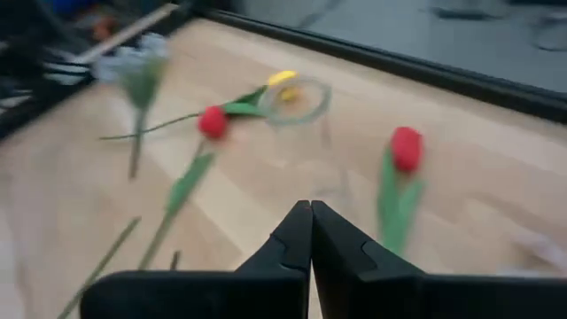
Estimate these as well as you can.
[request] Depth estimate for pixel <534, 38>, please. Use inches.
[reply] 64.4 inches.
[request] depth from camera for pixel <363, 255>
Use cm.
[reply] Maybe 6.5 centimeters.
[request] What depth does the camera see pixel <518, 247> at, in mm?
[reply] Its depth is about 221 millimeters.
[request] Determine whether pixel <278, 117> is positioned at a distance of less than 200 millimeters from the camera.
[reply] no
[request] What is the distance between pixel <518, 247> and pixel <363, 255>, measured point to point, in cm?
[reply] The distance is about 23.2 centimeters.
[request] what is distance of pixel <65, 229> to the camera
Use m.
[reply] About 0.353 meters.
